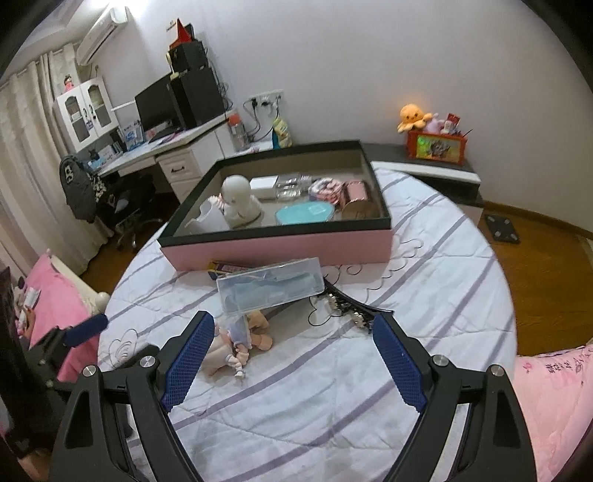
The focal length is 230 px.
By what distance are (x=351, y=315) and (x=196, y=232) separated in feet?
0.680

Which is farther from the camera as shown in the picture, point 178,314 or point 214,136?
point 214,136

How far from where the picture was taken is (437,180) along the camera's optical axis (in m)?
0.918

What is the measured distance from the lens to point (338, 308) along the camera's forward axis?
0.210m

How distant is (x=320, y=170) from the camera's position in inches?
15.69

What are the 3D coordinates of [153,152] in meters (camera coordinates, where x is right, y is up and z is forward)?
(-0.835, 0.614, 1.097)

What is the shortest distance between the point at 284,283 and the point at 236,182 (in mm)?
173

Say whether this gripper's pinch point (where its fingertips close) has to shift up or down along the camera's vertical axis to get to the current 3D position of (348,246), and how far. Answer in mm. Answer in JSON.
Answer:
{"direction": "up", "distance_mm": 45}

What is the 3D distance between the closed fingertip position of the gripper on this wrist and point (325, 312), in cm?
9.2

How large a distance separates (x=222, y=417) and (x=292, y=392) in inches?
2.61

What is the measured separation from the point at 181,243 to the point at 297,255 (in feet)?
0.469

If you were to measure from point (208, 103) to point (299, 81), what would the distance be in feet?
1.873

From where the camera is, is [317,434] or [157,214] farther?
[157,214]

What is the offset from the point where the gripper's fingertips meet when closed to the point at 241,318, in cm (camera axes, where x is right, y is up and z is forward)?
(-4.7, -2.1, 6.6)

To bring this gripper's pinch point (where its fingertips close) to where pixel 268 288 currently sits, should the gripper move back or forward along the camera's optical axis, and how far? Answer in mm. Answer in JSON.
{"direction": "forward", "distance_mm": 59}

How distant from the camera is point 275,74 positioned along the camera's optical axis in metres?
1.075

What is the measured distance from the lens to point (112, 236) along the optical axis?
2019 mm

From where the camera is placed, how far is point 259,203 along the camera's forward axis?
0.336 metres

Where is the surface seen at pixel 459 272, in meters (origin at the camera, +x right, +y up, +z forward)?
(0.184, -0.020, 0.202)

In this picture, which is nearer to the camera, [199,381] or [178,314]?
[199,381]

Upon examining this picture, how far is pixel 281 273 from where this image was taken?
193 millimetres

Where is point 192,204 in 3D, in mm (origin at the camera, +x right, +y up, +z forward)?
(-161, 81, 341)

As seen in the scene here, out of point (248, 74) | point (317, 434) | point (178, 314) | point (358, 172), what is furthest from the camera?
point (248, 74)

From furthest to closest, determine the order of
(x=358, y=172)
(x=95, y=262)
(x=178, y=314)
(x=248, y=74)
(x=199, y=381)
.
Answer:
(x=95, y=262) → (x=248, y=74) → (x=358, y=172) → (x=178, y=314) → (x=199, y=381)

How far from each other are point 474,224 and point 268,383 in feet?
4.353

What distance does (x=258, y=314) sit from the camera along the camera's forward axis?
0.658 feet

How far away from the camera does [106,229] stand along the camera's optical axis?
6.313ft
